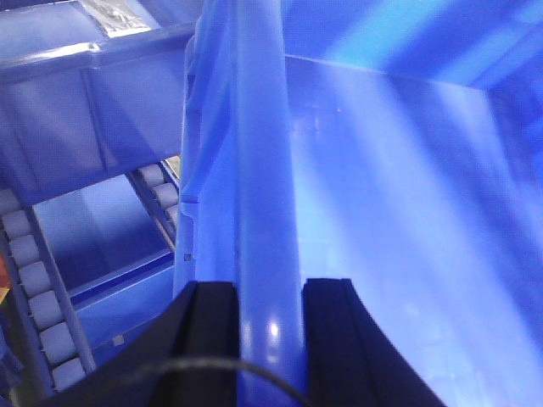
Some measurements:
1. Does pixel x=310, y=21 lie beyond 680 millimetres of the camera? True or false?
False
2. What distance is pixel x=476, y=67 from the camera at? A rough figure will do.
363 millimetres
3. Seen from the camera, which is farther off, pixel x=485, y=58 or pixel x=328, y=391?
Pixel x=485, y=58
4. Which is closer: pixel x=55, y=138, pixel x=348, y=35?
Pixel x=348, y=35
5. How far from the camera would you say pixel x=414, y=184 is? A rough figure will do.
322 millimetres
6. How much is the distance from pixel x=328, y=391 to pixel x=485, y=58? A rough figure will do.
364 millimetres
